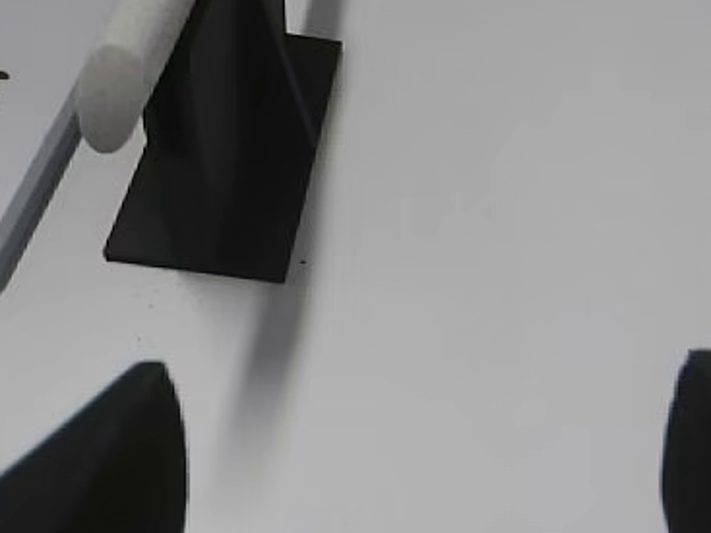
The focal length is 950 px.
### Depth to the surface at (18, 295), please. Use a full sentence.
The camera depth at the surface at (18, 295) is 415 mm.

### Depth to the surface at (138, 169), please. Use a full sentence.
The camera depth at the surface at (138, 169) is 453 mm.

### Depth to the surface at (78, 303), please. Use a full sentence.
The camera depth at the surface at (78, 303) is 414 mm.

### Depth to the surface at (332, 218), please. Use a full sentence.
The camera depth at the surface at (332, 218) is 442 mm.

### Depth to the surface at (175, 355), please. Use a full sentence.
The camera depth at the surface at (175, 355) is 399 mm.

### Depth to the surface at (450, 130), please. Use a full sentence.
The camera depth at the surface at (450, 130) is 476 mm.

### What's the depth to the surface at (175, 342)? Use a full sentence.
Measured from the camera, the surface at (175, 342) is 402 mm away.

### Between the surface at (78, 303) and the surface at (138, 169), how far is it? Use a full sentence.
The surface at (78, 303) lies at a distance from the surface at (138, 169) of about 74 mm.

